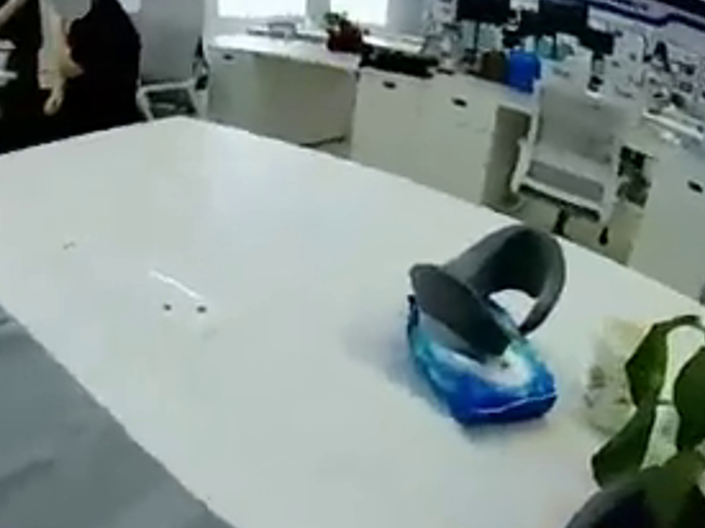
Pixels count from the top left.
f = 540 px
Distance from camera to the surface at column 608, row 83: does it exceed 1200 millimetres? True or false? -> True
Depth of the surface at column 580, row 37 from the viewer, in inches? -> ~202.7 inches
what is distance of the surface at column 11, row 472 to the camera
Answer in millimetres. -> ~289 millimetres
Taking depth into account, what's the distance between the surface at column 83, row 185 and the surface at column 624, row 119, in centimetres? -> ~229.8 centimetres
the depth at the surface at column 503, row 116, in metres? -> ~2.532 metres
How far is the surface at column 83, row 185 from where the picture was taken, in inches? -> ~30.9 inches
